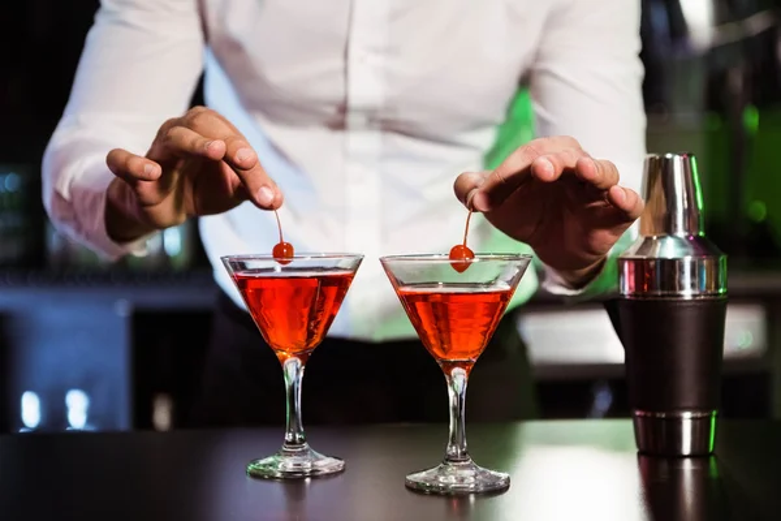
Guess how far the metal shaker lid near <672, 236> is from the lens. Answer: It's roughly 1.39 m from the lens.
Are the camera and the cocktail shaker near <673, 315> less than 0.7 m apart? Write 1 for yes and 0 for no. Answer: 0
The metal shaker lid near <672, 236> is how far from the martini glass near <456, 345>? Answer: Close to 0.19 m.
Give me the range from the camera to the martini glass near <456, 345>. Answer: 1.33 m from the camera.
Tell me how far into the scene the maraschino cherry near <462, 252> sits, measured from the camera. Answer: About 1.33 m from the camera.
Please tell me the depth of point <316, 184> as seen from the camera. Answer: 1.78 m, roughly.
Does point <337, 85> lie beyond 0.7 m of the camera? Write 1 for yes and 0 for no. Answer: 1
